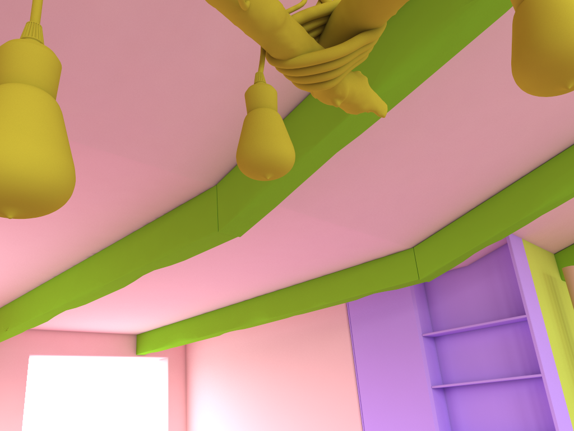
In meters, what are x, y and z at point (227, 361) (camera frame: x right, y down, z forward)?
(-0.78, 1.85, 6.59)

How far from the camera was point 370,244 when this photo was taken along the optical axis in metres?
3.91

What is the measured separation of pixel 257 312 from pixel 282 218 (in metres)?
2.24

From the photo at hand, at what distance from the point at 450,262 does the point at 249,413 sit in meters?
3.53

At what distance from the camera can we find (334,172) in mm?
2889

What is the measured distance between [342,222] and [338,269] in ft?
3.90

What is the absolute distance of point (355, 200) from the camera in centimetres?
322

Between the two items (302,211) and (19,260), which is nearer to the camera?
(302,211)

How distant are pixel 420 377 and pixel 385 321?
24.9 inches

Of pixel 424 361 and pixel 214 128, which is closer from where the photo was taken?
pixel 214 128

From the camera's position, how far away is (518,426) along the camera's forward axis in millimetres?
4191

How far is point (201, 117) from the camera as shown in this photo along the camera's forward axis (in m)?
2.25

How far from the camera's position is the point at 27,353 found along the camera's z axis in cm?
575

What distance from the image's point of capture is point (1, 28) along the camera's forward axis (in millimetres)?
1671

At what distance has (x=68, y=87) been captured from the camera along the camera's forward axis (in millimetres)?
1931

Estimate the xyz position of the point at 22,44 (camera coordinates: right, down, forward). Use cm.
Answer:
(-25, -17, 47)

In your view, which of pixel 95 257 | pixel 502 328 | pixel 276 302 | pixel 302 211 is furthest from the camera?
pixel 276 302

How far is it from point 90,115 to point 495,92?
6.73ft

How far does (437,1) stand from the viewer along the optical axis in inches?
74.7

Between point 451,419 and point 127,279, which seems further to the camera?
point 451,419

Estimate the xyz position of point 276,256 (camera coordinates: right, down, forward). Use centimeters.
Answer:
(-8, 28, 398)

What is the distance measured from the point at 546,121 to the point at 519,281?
165 centimetres

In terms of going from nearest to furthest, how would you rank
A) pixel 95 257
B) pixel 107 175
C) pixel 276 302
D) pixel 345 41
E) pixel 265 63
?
pixel 345 41 → pixel 265 63 → pixel 107 175 → pixel 95 257 → pixel 276 302
